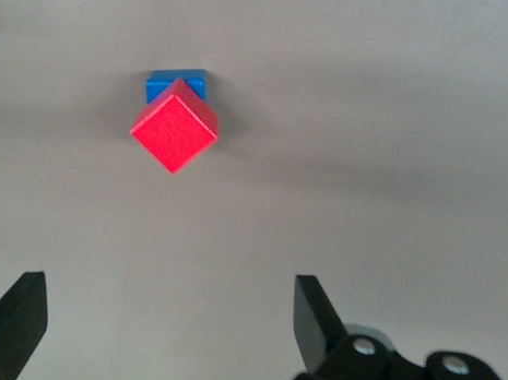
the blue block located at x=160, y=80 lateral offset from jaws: 1 in to the left.
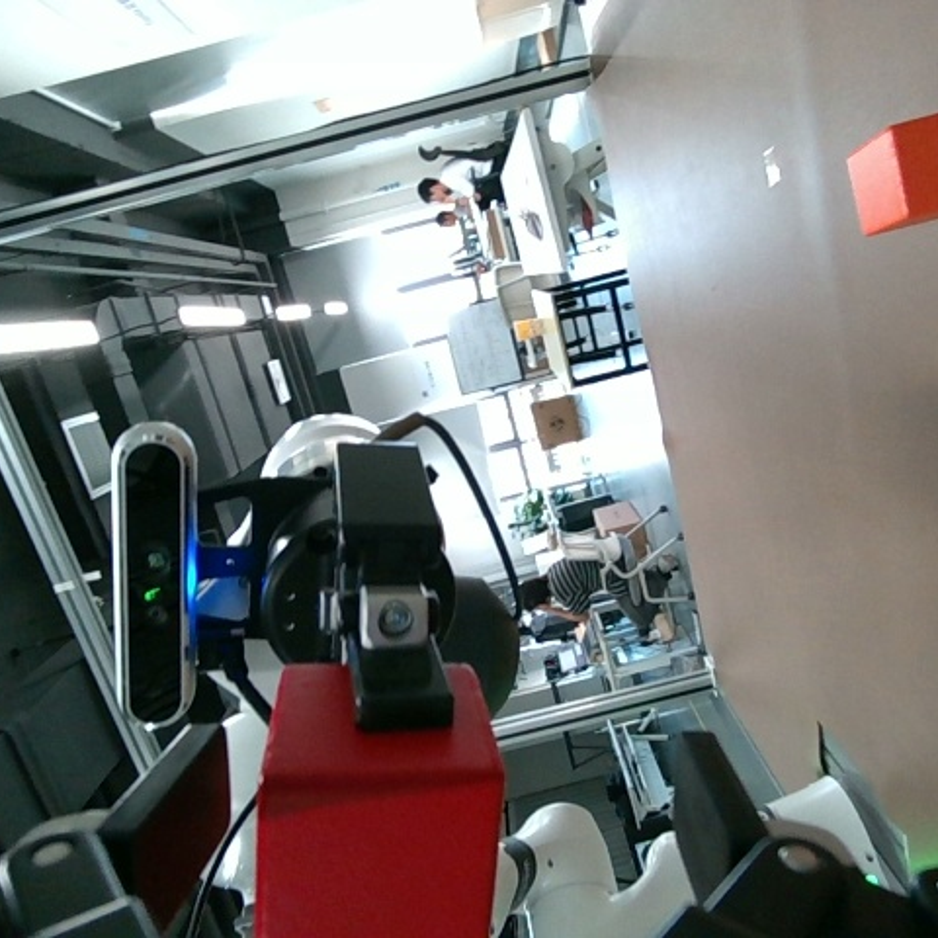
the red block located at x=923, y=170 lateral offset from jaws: 9 in to the right.
